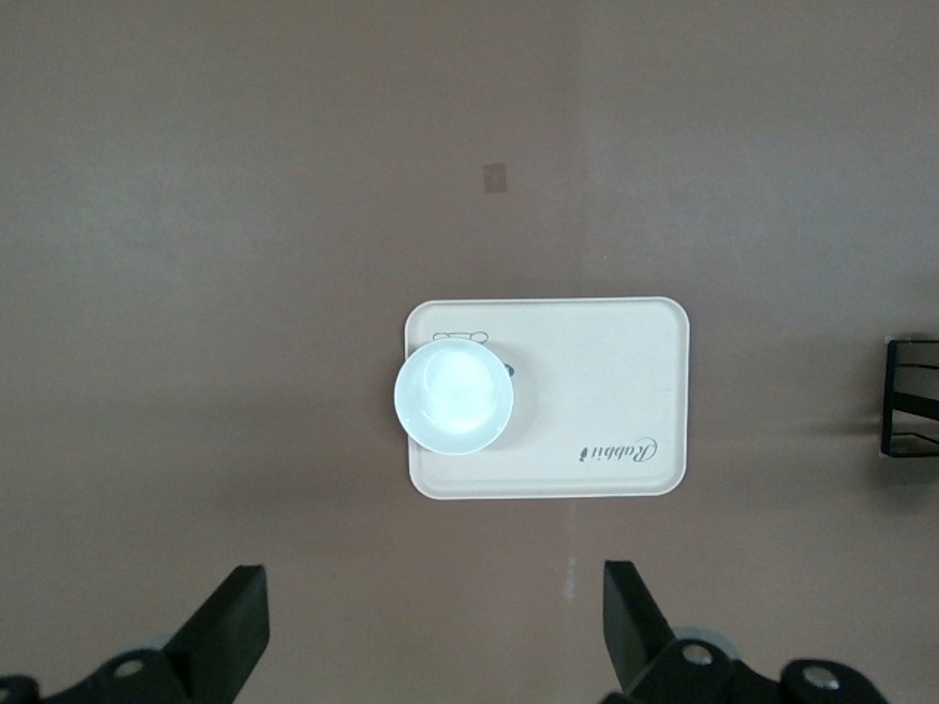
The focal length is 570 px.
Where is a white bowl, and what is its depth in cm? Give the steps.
Pixel: (454, 398)
Opposite edges: (395, 397), (512, 397)
Size in pixels = 512 - 395 = 117 px
True size ≈ 11.9 cm
Depth = focal length × true size / size in pixels = 570 × 11.9 / 117 = 58.0 cm
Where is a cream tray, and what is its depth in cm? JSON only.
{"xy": [602, 404], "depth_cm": 62.6}
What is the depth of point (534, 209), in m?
0.60
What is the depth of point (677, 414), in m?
0.63
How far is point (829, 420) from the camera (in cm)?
62.9
